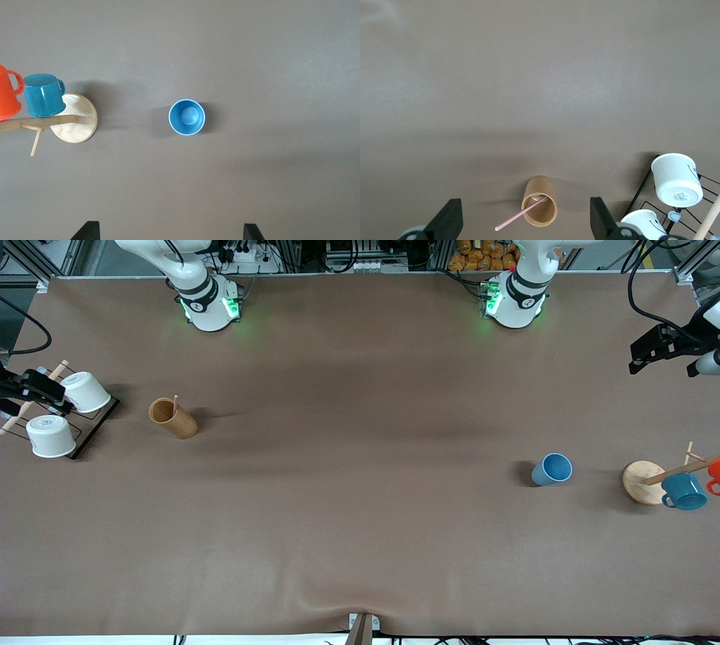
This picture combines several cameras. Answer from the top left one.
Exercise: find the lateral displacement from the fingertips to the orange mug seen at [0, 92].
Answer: Left 27.8 centimetres
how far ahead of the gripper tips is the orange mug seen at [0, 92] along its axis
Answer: 21.9 centimetres
